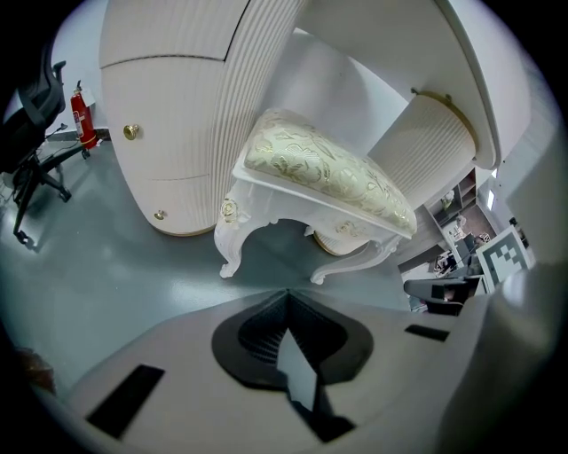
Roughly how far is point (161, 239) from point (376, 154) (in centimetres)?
80.9

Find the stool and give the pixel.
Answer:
(324, 176)

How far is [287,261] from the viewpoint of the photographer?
1.758ft

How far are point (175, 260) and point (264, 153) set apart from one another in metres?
0.444

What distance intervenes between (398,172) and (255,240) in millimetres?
553

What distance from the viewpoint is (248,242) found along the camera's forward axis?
0.503 m

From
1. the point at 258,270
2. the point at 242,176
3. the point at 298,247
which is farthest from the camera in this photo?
the point at 298,247

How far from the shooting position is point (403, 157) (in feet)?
0.991

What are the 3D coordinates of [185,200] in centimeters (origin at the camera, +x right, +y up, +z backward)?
(-22.3, 5.6, -25.8)

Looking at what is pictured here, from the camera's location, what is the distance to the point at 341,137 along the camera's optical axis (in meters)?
0.613

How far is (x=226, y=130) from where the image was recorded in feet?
0.648

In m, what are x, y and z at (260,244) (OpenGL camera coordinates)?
(-0.099, -0.074, -0.522)

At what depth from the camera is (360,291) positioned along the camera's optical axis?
1.994 feet

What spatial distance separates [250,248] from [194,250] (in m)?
0.198

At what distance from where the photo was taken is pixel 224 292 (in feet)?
1.237

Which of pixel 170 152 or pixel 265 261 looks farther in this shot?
pixel 265 261

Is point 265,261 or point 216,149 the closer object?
point 216,149

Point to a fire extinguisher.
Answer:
(81, 114)

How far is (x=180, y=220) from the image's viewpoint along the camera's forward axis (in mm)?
297
